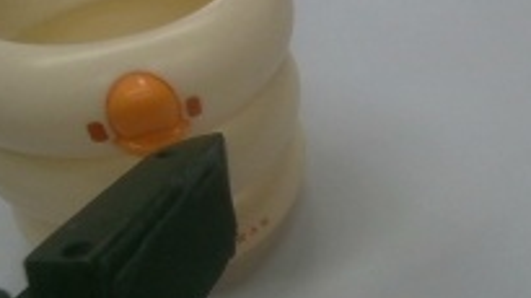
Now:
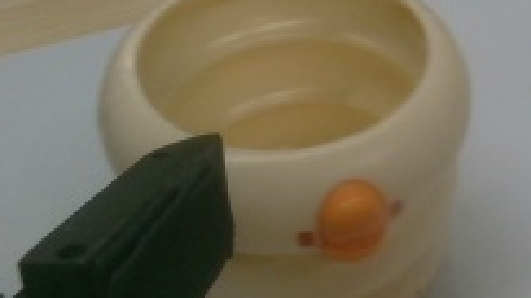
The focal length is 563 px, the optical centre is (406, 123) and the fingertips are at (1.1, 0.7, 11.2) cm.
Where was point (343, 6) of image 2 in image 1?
out of view
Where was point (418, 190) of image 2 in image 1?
[220, 90]
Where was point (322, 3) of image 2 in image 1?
out of view
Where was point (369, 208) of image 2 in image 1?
[157, 99]
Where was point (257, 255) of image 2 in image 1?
[57, 155]
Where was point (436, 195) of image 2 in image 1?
[253, 105]
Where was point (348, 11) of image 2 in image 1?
out of view
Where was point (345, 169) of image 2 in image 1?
[133, 62]
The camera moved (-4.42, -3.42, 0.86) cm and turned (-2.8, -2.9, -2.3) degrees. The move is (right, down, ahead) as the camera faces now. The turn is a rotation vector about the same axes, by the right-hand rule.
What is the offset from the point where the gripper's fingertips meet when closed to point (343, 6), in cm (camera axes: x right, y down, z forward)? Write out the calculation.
Match in image 1: out of view, so can't triangulate
Estimated depth ≈ 18.4 cm
Right of the camera = (x − centre x) × depth ÷ focal length = (343 − 406) × 18.4 ÷ 563 = -2.1 cm
Down from the camera = (y − centre y) × depth ÷ focal length = (6 − 123) × 18.4 ÷ 563 = -3.8 cm
Offset = (right, down, depth) − fingertips = (-2.1, -3.8, 18.4) − (1.1, 0.7, 11.2) = (-3.2, -4.5, 7.2) cm
Is that point where the fingertips would close? no
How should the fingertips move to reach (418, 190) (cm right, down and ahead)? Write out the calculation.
Match in image 1: (220, 90)
Lens distortion: small
Corrected for the turn = (220, 90) rotated by (2.8, 2.9, 2.3) degrees = (252, 56)
Parallax in x = 252 − 418 = -166 px
Pixels from centre = 252 − 406 = -154 px
Depth = (focal length × move right − pixels from centre × move ahead) ÷ parallax = (563 × (-4.42) − (-154) × 0.86) ÷ (-166) = (-2488.46 − (-132.44)) ÷ (-166) = -2356.02 ÷ (-166) = 14.2 cm
Right of the camera = (x − centre x) × depth ÷ focal length = (418 − 406) × 14.2 ÷ 563 = 0.3 cm
Down from the camera = (y − centre y) × depth ÷ focal length = (190 − 123) × 14.2 ÷ 563 = 1.7 cm
Offset = (right, down, depth) − fingertips = (0.3, 1.7, 14.2) − (1.1, 0.7, 11.2) = (-0.8, 1.0, 3.0) cm
Is that point where the fingertips would close? no
